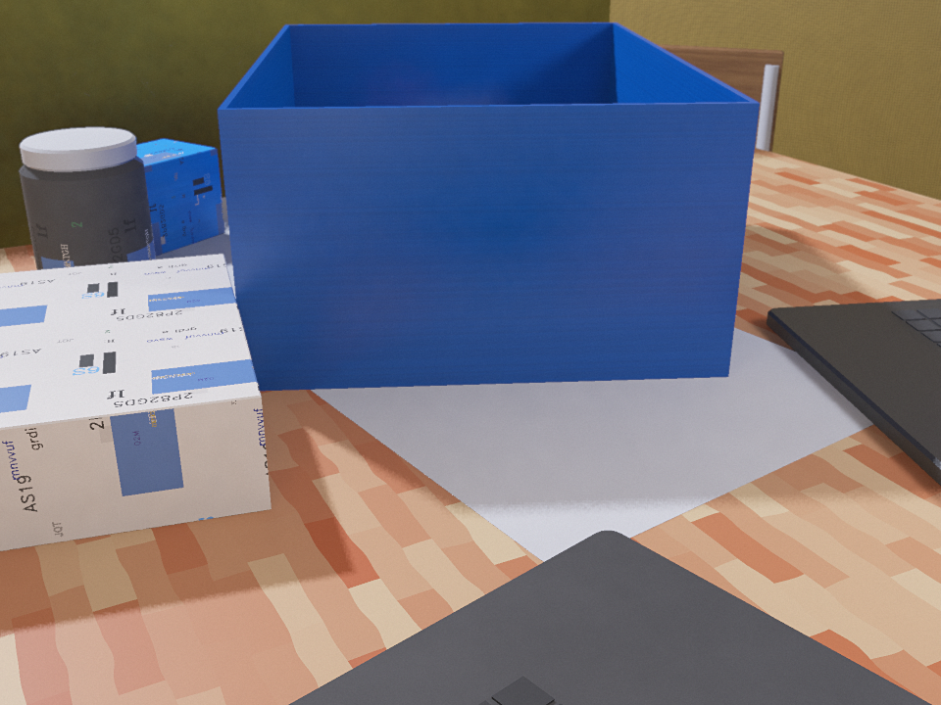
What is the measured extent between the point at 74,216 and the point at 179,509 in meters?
0.310

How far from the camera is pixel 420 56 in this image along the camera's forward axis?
94.0 centimetres

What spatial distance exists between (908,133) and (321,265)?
3.502m

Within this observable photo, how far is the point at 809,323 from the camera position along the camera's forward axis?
69.9 centimetres

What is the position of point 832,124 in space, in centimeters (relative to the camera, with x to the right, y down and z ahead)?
(129.6, -81.5, 369.9)

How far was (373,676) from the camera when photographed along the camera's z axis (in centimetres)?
38.3

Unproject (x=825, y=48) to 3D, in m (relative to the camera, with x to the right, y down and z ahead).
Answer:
(1.242, -1.063, 3.612)

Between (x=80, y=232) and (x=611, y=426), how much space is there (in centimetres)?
39.6

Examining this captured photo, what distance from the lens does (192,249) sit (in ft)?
2.889

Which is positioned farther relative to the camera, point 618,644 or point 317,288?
point 317,288

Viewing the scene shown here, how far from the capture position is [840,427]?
587 millimetres

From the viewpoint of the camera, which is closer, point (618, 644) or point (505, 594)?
point (618, 644)

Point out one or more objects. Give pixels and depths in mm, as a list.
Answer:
- jar [85,198]: 712 mm

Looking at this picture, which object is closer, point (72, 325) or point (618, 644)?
point (618, 644)

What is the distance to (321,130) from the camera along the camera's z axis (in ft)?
1.864

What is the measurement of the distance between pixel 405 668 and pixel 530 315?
28.1cm

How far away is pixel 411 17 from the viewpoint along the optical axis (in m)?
1.326

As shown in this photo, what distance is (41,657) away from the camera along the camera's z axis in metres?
0.410
